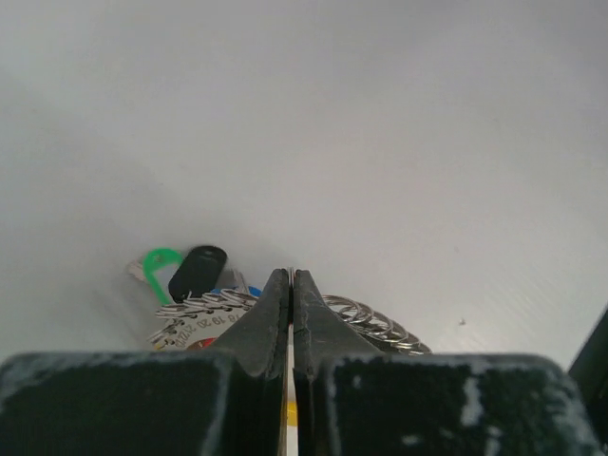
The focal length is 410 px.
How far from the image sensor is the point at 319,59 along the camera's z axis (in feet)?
0.962

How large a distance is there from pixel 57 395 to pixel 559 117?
374 millimetres

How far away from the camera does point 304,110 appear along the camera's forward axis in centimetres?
27.8

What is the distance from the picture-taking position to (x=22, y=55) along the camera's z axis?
0.254 metres

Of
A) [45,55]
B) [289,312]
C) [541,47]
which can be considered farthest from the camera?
[541,47]

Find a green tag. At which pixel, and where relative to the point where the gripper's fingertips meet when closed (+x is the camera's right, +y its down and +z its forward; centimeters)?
(161, 259), offset (-7.6, 0.0, 8.0)

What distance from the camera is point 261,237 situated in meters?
0.246

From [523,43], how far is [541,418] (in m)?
0.383

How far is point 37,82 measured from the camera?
25.0 cm

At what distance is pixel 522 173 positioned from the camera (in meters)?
0.296

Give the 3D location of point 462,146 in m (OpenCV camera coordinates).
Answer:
(0.112, -0.058, 0.293)

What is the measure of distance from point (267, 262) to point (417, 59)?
0.194 meters

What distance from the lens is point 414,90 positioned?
0.300 m

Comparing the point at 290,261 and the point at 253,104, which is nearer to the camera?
the point at 290,261

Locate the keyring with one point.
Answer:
[368, 324]

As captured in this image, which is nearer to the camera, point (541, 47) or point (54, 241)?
point (54, 241)

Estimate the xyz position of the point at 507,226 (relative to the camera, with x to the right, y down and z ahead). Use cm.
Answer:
(13.9, -0.1, 28.1)

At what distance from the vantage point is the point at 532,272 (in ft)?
0.897

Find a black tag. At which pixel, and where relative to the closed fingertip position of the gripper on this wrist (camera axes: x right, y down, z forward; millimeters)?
(199, 271), offset (-53, 5, 72)

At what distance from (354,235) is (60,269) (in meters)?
0.170
